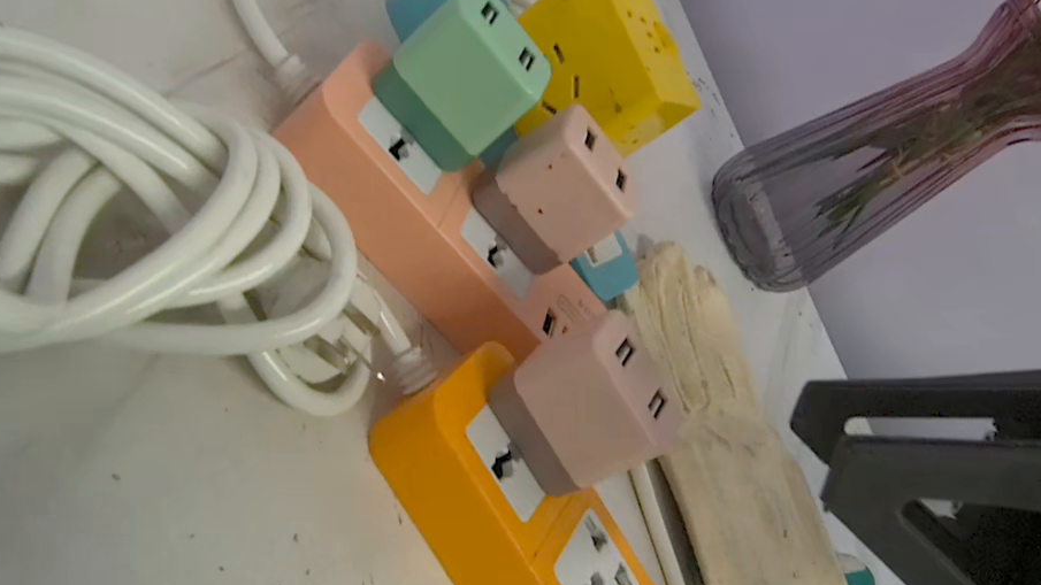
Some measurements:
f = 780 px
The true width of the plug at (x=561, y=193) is 51 mm.
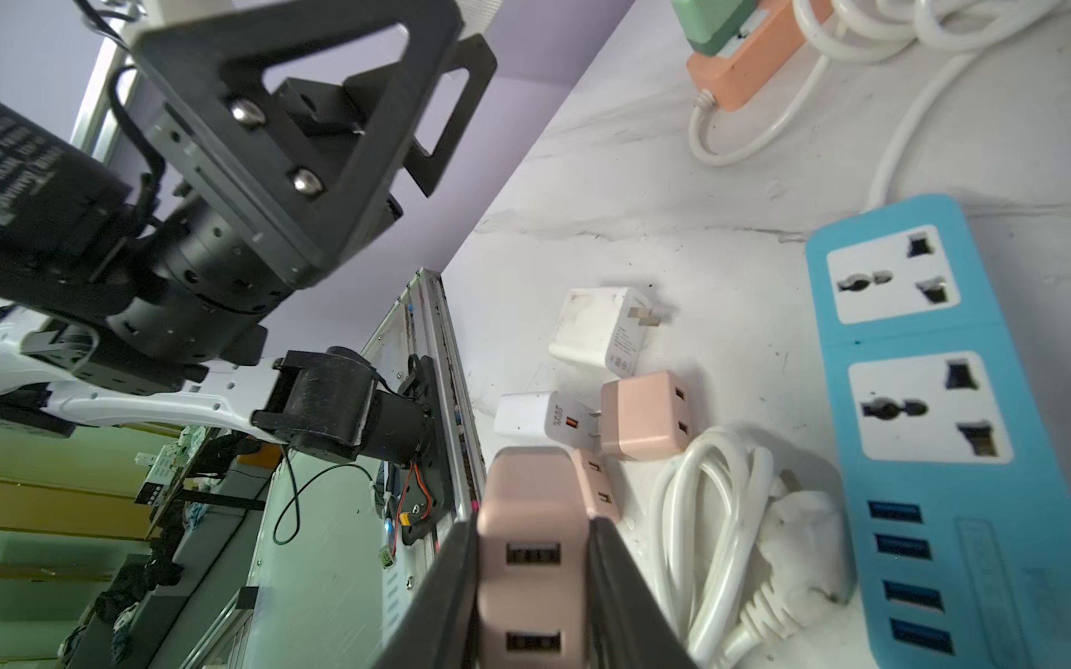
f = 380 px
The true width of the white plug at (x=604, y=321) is 61 mm.
